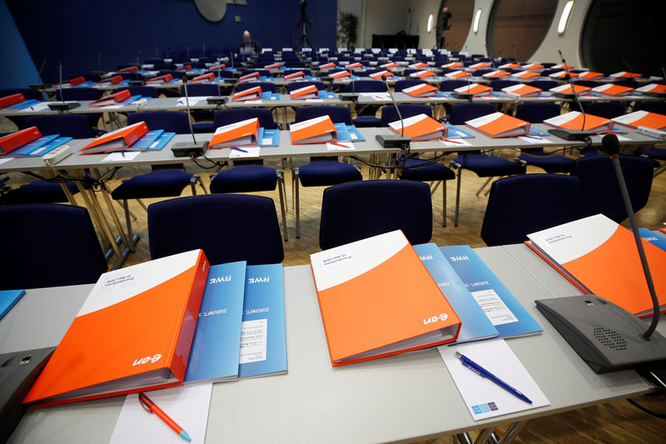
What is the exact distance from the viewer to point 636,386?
66 cm

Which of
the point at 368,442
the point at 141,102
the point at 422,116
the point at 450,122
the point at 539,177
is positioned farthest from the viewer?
the point at 141,102

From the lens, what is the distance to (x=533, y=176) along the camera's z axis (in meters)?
1.52

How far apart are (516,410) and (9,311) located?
1374mm

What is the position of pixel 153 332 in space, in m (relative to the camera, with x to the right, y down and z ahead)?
(-0.42, 0.26, 0.67)

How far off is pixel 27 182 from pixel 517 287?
5.20 metres

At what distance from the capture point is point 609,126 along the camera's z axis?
2.49 m

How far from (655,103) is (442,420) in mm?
4896

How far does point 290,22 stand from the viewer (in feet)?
41.5

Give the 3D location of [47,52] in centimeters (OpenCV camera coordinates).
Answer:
(-906, -538, 908)

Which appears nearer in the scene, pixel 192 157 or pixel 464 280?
pixel 464 280

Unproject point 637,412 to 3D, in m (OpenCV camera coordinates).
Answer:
(1.46, 0.92, 1.38)

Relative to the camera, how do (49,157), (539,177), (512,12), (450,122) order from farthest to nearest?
(512,12), (450,122), (49,157), (539,177)

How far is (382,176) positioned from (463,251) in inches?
99.6

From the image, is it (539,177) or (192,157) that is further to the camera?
(192,157)

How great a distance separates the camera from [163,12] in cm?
1053

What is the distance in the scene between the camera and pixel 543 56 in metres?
9.21

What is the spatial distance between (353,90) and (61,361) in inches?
158

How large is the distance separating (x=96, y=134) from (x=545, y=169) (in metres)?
5.19

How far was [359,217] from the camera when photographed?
4.88ft

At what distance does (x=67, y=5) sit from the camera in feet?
29.3

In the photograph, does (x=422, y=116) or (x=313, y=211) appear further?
(x=313, y=211)

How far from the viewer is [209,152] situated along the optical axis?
200cm
